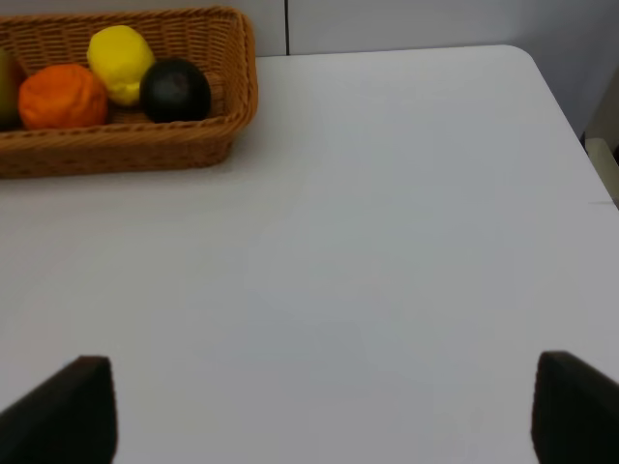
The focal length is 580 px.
How far ahead, along the approach direction, is the dark green round fruit seen at (175,89) from the gripper fingers (inches)? Answer in a sentence.

In the gripper's forward direction, the gap from the tips to the dark green round fruit seen at (175,89) measures 16.7 inches.

Which direction and how far sideways to align the fingertips with the dark green round fruit seen at (175,89) (inches)? Answer in a sentence.

The side offset from the fingertips to the dark green round fruit seen at (175,89) works out to 4.7 inches to the left.

